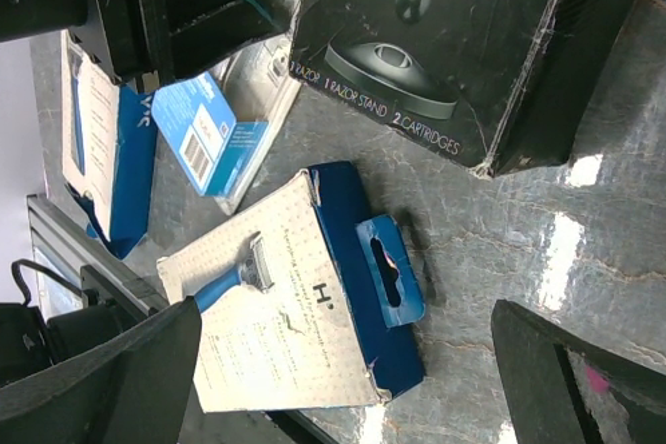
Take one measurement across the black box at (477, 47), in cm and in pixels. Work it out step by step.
Real size ≈ 11.0 cm
Endpoints: (293, 47), (610, 47)
Size in the image = 610 - 293 = 317 px
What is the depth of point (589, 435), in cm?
9.0
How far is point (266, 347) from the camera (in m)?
0.290
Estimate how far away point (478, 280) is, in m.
0.226
